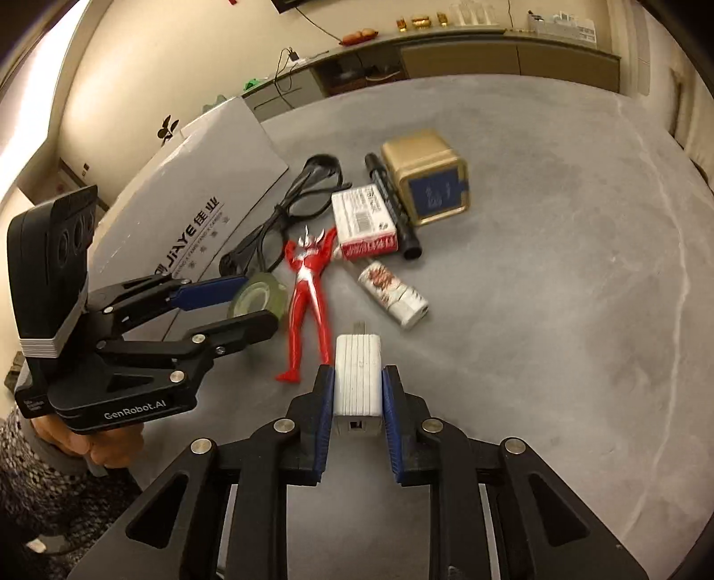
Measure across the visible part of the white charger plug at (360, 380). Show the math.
Actual span ~ 1.8 cm
Endpoints: (334, 380), (381, 380)
Span in pixels = 381 - 334 = 47 px
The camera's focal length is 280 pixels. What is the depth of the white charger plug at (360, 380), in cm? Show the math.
Distance from the camera = focal length * actual span / span in pixels = 280 * 1.8 / 47 = 10.7 cm
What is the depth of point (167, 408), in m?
0.093
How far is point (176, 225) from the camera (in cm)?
22.3
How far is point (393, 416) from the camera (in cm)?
8.5
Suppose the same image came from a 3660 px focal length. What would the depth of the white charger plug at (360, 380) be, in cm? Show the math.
Distance from the camera = focal length * actual span / span in pixels = 3660 * 1.8 / 47 = 140.2 cm
